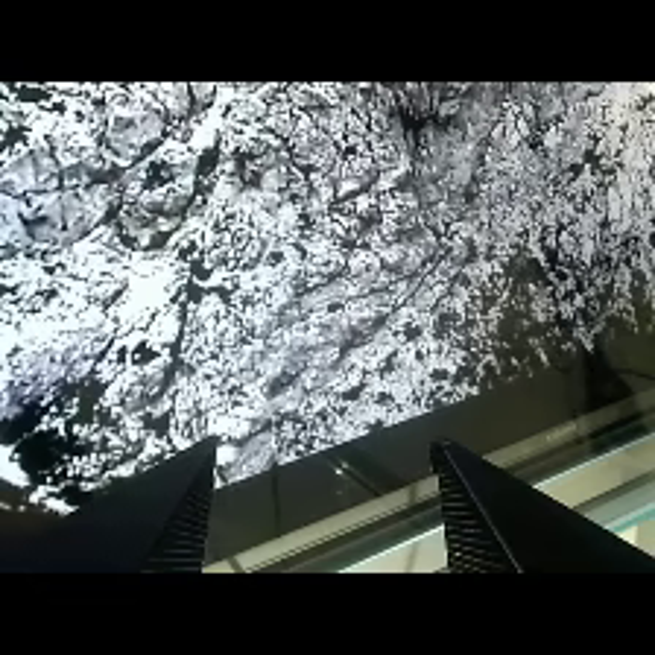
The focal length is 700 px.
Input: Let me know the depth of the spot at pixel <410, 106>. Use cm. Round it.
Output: Its depth is about 35 centimetres.
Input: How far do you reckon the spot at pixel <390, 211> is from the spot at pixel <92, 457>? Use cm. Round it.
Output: 19 centimetres or so.
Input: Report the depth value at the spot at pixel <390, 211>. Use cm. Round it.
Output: Somewhere near 35 centimetres.
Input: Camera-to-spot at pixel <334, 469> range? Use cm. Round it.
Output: Looks like 37 centimetres.
